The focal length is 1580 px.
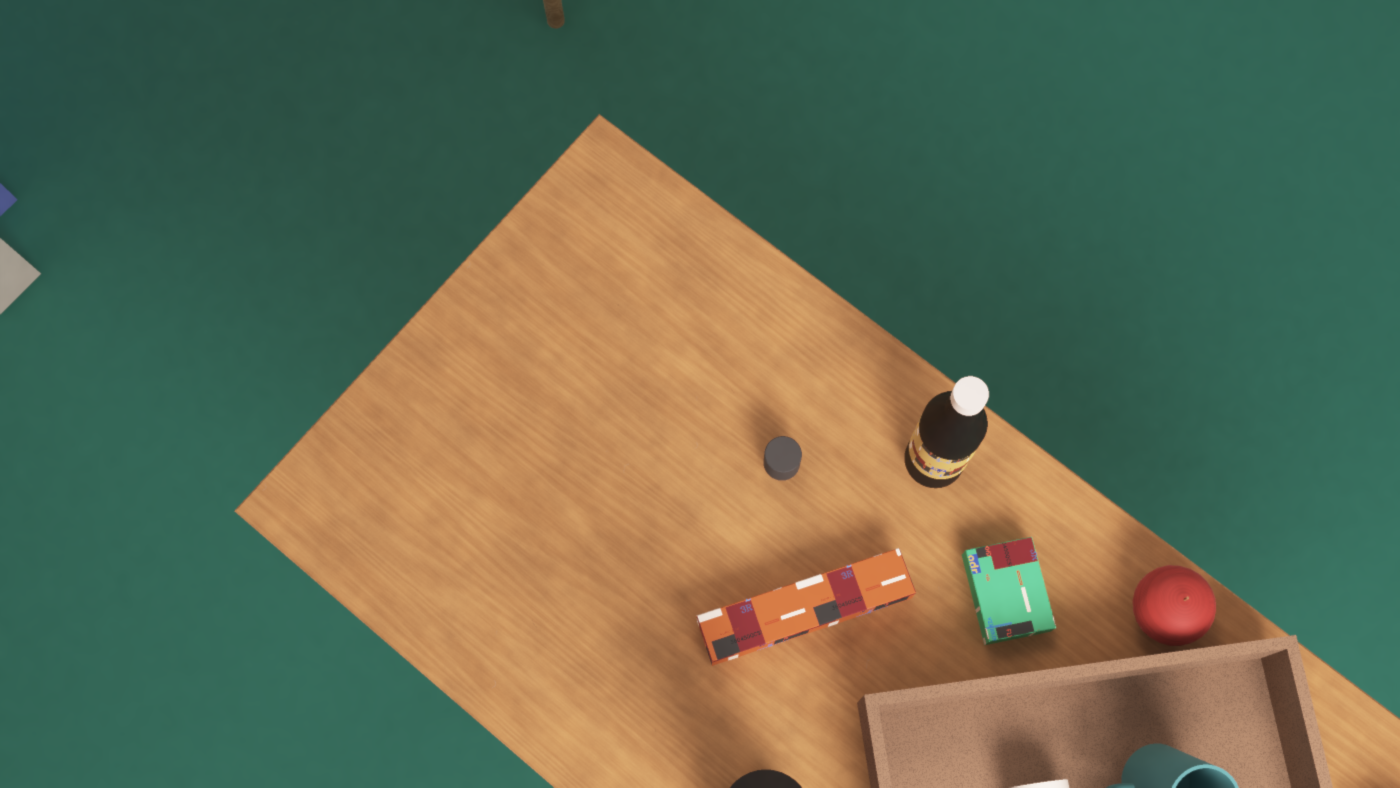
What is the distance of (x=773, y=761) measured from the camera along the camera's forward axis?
4.888 ft

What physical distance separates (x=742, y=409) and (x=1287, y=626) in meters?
1.079

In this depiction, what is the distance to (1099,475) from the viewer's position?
2312 mm

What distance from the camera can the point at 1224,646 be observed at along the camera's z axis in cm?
144.3

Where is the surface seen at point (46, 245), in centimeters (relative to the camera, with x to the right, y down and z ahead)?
(-100.3, -22.8, 242.5)

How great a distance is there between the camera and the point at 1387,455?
2317 mm

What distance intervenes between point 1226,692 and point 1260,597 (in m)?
0.815

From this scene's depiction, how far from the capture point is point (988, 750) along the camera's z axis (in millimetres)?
1489

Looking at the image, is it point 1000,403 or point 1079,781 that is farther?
point 1000,403

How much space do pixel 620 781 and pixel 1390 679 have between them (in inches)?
50.52

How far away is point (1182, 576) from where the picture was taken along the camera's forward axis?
1.472m

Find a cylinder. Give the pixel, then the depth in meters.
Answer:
(782, 458), 1.535 meters

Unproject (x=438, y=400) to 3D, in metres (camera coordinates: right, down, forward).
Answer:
(-0.264, 0.007, 1.592)

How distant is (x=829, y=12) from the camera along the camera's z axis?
2530 millimetres

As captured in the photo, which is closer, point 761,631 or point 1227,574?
point 761,631

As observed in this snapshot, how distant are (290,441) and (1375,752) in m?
1.526

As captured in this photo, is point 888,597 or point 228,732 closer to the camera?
point 888,597

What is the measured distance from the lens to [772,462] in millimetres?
1534
